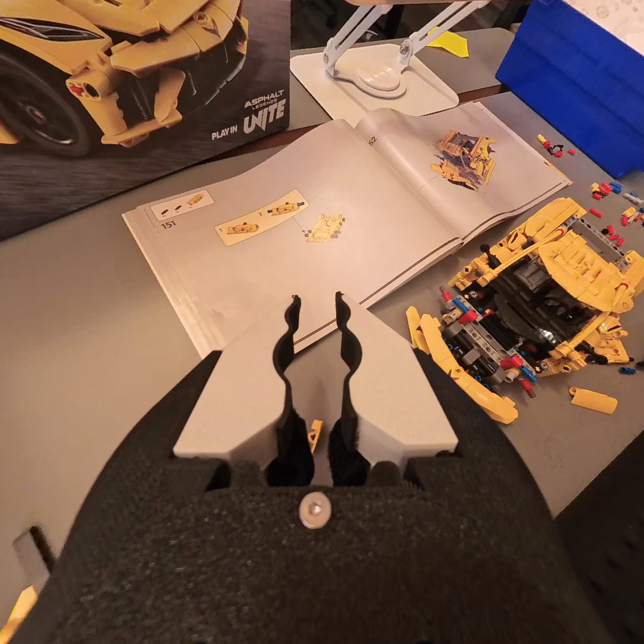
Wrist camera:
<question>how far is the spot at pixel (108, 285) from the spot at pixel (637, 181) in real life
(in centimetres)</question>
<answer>70.1</answer>
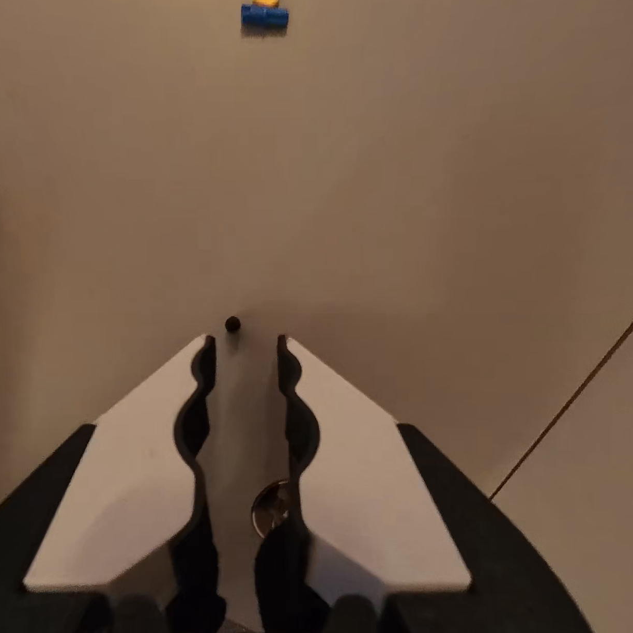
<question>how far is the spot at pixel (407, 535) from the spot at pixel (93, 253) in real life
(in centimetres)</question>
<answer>14.4</answer>
